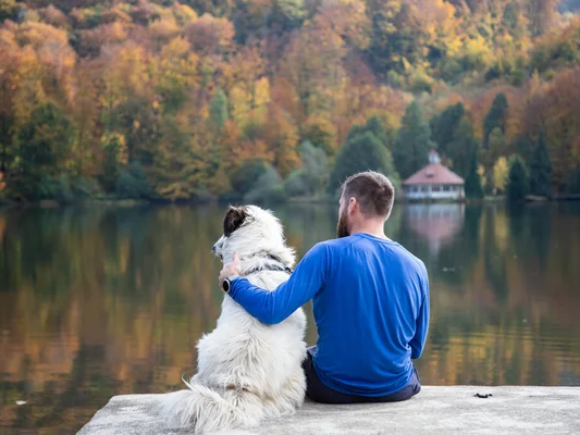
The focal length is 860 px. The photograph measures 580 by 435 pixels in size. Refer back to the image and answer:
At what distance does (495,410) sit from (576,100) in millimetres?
45733

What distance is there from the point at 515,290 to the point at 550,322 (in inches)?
122

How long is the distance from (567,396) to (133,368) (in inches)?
237

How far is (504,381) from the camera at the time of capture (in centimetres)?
816

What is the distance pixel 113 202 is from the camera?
1847 inches

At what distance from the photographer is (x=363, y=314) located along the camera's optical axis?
272cm

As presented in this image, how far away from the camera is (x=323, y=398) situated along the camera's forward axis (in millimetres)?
2862

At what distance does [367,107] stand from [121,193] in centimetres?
1688

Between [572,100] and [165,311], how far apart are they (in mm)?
38060

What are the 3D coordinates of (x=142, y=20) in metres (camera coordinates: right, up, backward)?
(-9.68, 12.92, -56.63)

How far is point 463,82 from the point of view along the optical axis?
182 ft

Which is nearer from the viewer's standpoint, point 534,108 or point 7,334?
point 7,334

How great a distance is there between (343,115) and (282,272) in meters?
51.7

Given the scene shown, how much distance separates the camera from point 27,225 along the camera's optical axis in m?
31.0

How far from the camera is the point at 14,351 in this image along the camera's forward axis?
930cm

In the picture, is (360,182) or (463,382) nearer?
(360,182)

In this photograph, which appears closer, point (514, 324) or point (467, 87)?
point (514, 324)

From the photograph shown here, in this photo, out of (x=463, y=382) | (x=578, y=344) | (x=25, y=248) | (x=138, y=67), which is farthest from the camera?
(x=138, y=67)

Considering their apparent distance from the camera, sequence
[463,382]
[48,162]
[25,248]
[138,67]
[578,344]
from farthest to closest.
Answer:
[138,67] → [48,162] → [25,248] → [578,344] → [463,382]

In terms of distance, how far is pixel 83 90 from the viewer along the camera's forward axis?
49677 millimetres

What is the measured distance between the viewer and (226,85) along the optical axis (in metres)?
54.9

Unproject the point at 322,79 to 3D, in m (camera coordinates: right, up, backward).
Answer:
(2.14, 9.00, -56.51)

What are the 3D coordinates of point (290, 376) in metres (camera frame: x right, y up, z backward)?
(0.00, -0.50, -2.72)
